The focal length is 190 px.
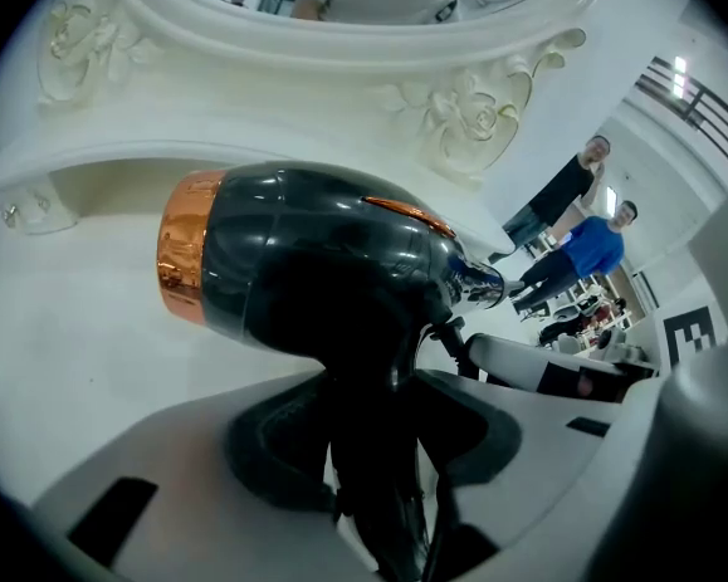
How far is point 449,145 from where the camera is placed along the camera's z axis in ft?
0.660

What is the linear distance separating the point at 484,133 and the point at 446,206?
0.129 meters

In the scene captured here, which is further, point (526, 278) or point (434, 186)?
point (526, 278)

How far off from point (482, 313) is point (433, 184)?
209 mm

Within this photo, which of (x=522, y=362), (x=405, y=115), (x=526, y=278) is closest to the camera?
(x=522, y=362)

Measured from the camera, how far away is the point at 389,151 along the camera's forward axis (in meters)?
0.202

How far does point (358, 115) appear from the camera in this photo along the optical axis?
0.162 meters

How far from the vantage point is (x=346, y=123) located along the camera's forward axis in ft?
0.550

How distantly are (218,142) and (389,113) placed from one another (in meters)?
0.182

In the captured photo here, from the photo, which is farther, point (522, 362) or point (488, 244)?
point (488, 244)

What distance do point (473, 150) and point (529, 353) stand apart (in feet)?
0.892

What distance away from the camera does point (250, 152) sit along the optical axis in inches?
3.86

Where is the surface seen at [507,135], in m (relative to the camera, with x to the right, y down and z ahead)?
(0.207, -0.223, 0.181)

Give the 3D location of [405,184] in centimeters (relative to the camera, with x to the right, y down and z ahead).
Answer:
(4.0, -10.5, 16.7)

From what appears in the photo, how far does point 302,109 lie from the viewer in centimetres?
14.5

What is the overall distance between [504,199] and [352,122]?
405mm

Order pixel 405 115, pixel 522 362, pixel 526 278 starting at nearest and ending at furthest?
pixel 522 362 < pixel 405 115 < pixel 526 278

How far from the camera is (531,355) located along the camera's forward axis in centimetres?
8.7

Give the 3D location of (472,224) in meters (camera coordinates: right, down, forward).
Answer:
(0.127, -0.078, 0.196)

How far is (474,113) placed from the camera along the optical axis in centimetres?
15.2

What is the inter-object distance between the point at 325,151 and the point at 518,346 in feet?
0.667

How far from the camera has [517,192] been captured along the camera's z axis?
1.158 ft

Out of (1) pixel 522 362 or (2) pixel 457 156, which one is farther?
(2) pixel 457 156
